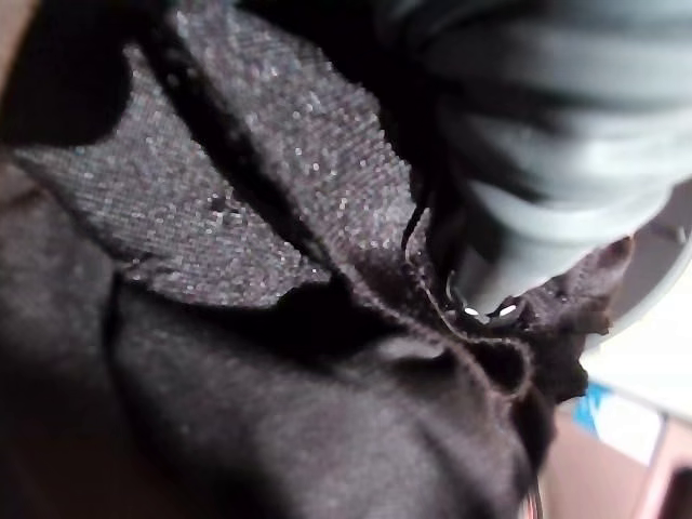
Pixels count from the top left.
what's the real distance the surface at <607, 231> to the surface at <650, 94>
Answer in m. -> 0.027 metres or so.
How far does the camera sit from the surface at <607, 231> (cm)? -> 7.3 centimetres or so.
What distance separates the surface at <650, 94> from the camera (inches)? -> I'd estimate 2.3 inches.
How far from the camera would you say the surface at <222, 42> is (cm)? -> That's 6.5 centimetres.
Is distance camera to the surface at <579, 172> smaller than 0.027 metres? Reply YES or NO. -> NO
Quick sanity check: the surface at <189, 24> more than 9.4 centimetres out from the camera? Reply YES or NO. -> NO
